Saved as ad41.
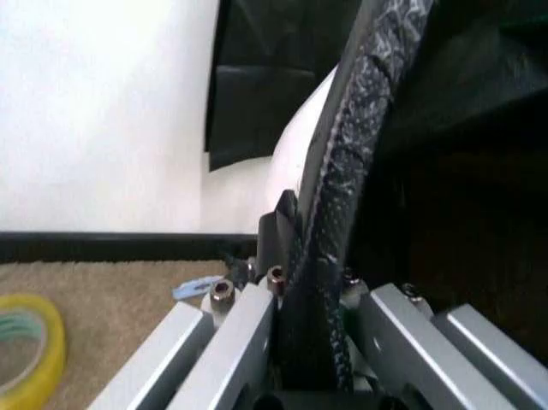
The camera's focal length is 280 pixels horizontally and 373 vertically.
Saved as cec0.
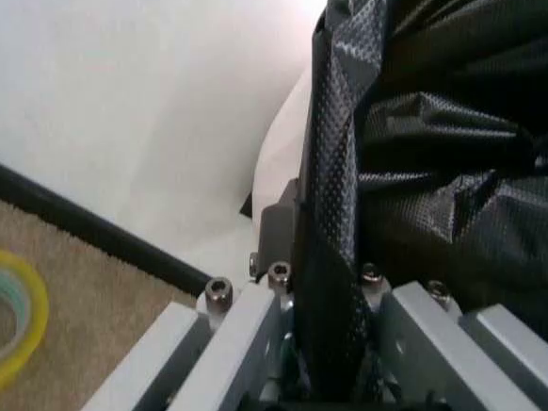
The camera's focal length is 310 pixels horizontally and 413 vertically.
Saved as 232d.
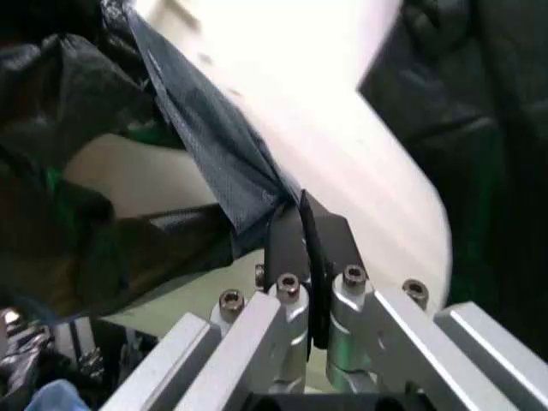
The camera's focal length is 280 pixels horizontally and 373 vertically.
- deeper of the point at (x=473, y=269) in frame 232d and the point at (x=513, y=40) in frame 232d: The point at (x=473, y=269) in frame 232d.
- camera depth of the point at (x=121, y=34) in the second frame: 12.1 in.
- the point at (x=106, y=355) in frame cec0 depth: 17.4 in.
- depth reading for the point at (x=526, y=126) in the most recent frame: 9.7 in.
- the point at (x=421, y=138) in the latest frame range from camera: 12.1 in.
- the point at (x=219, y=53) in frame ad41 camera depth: 13.1 in.
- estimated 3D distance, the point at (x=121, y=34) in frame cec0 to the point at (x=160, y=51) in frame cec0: 1.5 in.
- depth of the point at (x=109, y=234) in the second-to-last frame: 18.7 in.
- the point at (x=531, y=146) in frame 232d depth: 9.7 in.
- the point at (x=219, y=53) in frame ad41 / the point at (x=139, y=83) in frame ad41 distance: 4.4 in.
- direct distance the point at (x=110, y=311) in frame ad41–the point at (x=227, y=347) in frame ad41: 18.2 in.
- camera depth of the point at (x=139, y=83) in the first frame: 14.1 in.
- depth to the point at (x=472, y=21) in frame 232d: 10.5 in.
